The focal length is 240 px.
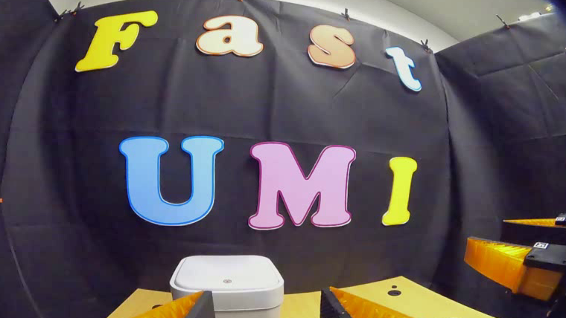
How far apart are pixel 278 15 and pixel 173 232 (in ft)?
3.324

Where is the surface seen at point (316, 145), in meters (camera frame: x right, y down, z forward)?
(0.112, -0.050, 0.781)

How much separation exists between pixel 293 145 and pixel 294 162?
0.197 feet

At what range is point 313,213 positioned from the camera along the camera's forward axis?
2.534ft

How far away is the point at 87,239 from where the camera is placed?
0.579 m

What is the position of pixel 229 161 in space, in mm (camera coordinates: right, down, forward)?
(-163, 8, 720)

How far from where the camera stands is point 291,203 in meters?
0.752

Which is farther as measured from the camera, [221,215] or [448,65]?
[448,65]

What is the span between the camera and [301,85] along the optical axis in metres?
0.795

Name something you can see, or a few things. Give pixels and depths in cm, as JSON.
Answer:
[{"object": "white desktop garbage bin", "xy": [229, 312], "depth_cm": 31.3}]

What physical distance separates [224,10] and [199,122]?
56.5 centimetres

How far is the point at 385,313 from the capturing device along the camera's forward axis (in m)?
0.092

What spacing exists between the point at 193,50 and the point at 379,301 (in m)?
1.235

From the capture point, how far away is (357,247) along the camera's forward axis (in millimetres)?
820

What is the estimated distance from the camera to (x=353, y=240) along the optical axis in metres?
0.814

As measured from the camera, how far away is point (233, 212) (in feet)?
2.359

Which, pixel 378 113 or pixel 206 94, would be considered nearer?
pixel 206 94

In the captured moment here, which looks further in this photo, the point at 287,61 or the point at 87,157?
the point at 287,61
